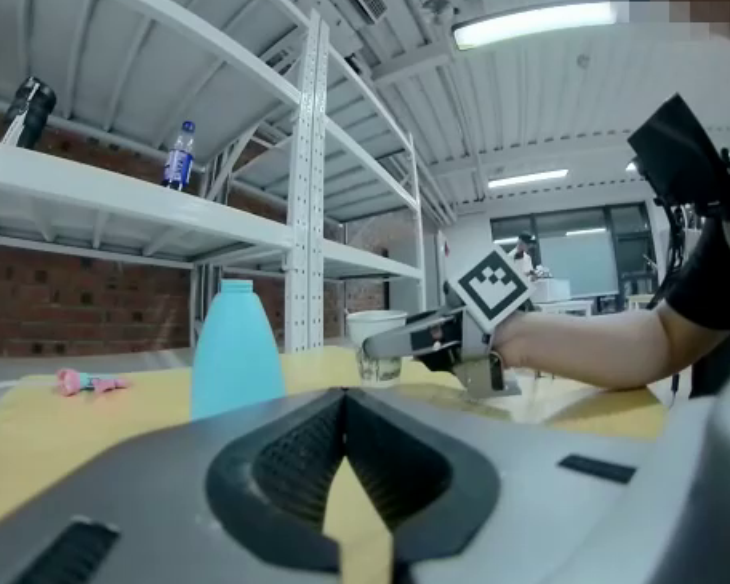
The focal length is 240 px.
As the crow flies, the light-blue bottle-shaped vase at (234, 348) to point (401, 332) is 166mm.
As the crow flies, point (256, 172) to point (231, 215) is 728mm.
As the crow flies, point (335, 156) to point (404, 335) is 856mm.
